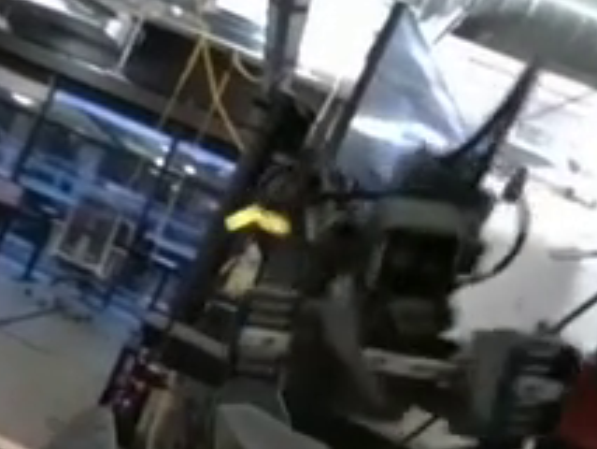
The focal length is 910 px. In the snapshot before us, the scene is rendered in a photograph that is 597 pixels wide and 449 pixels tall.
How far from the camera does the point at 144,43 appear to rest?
4.908 metres

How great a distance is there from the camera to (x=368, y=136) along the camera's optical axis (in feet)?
4.720

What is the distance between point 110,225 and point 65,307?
0.510 meters

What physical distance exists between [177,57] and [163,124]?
0.370 m

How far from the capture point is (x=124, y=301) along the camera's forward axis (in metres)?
4.870

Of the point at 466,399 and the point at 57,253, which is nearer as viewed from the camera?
the point at 466,399

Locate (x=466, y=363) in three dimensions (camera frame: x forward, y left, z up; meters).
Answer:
(0.504, -0.084, -0.073)

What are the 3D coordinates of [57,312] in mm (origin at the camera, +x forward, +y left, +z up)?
(4858, 1318, -482)

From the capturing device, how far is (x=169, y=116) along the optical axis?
4908mm

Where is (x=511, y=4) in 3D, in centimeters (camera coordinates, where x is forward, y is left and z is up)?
(414.1, -84.5, 90.9)

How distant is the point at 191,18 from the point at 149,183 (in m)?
0.912

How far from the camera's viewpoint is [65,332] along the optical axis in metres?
4.832

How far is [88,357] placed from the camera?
476.6cm

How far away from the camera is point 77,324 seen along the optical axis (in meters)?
4.842

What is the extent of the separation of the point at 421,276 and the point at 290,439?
435 mm

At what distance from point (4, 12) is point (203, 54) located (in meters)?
1.108

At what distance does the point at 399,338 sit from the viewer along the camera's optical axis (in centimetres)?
51.6

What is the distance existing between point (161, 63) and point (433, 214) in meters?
4.555

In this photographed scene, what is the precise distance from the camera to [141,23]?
16.067 feet
